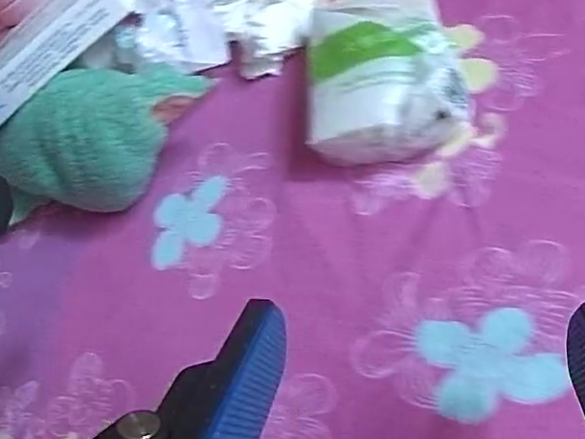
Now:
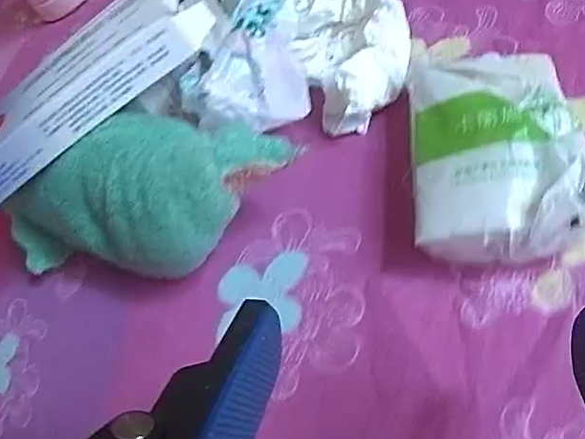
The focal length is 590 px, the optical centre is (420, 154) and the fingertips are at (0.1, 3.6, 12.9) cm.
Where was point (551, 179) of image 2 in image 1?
[420, 81]
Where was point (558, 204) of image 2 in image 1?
[425, 100]
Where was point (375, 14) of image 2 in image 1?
out of view
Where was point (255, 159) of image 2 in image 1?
[177, 91]
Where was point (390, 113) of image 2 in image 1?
[296, 56]
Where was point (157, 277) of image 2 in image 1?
[103, 211]
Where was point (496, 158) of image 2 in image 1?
[375, 71]
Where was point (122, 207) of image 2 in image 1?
[68, 142]
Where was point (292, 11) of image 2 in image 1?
out of view
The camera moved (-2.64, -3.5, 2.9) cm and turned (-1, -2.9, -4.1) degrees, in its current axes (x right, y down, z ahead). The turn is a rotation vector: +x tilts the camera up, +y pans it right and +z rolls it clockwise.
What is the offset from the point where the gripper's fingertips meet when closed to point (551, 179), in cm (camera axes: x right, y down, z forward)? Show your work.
In image 1: (420, 81)
Lens distortion: small
Corrected for the turn = (420, 81) rotated by (1, 2.9, 4.1) degrees = (456, 72)
Disparity in y = 72 - 179 = -107 px
Pixels from centre = 72 - 154 = -82 px
Depth = (focal length × move down - pixels from centre × move ahead) / disparity = (590 × (-3.5) - (-82) × 2.9) / (-107) = (-2065 - (-237.8)) / (-107) = -1827.2 / (-107) = 17.1 cm
Right of the camera = (x - centre x) × depth / focal length = (551 - 420) × 17.1 / 590 = 3.8 cm
Down from the camera = (y - centre y) × depth / focal length = (179 - 154) × 17.1 / 590 = 0.7 cm
Offset = (right, down, depth) - fingertips = (3.8, 0.7, 17.1) - (0.1, 3.6, 12.9) = (3.7, -2.9, 4.2) cm
If I closed now, would that point be between the fingertips? no
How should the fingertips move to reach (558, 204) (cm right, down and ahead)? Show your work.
In image 1: (425, 100)
Lens distortion: small
Corrected for the turn = (425, 100) rotated by (1, 2.9, 4.1) degrees = (459, 91)
Disparity in y = 91 - 204 = -113 px
Pixels from centre = 91 - 154 = -63 px
Depth = (focal length × move down - pixels from centre × move ahead) / disparity = (590 × (-3.5) - (-63) × 2.9) / (-113) = (-2065 - (-182.7)) / (-113) = -1882.3 / (-113) = 16.7 cm
Right of the camera ≈ 4.0 cm
Down from the camera ≈ 1.5 cm
Offset = (right, down, depth) - fingertips = (4.0, 1.5, 16.7) - (0.1, 3.6, 12.9) = (3.9, -2.1, 3.8) cm
If I closed now, would that point be between the fingertips? no
